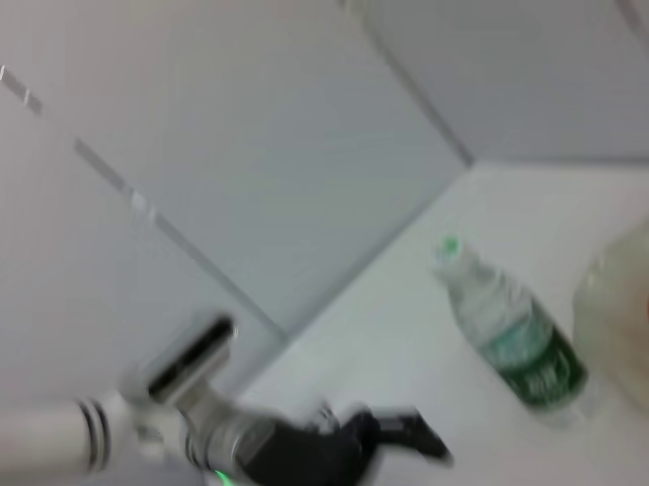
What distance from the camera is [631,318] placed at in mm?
490

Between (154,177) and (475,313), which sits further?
(154,177)

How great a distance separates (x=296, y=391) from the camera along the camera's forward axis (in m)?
0.803

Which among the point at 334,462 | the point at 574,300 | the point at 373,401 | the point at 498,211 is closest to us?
the point at 334,462

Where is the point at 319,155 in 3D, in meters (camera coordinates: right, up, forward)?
(-0.017, 0.132, 0.905)

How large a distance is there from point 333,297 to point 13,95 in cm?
51.1

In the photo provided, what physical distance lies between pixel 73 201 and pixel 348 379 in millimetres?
421

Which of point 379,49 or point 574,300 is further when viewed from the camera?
point 379,49

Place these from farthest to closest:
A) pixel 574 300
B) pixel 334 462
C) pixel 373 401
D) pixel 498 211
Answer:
pixel 498 211
pixel 373 401
pixel 574 300
pixel 334 462

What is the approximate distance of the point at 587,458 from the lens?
0.447m

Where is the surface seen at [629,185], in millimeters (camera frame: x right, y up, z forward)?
(321, 64, 669)

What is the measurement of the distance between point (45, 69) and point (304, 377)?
0.507 metres

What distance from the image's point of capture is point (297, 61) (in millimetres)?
868

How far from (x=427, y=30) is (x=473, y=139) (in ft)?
0.642

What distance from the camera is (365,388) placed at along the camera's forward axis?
2.305ft

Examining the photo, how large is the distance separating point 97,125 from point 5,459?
0.487 meters

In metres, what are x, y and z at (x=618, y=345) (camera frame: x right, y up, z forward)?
(0.214, -0.076, 0.463)

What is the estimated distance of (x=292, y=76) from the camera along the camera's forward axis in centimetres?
87.0

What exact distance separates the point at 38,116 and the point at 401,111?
500 millimetres

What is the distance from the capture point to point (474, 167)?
0.968m

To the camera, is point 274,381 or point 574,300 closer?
point 574,300

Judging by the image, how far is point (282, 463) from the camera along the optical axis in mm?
415

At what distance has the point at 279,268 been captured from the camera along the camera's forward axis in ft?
3.009
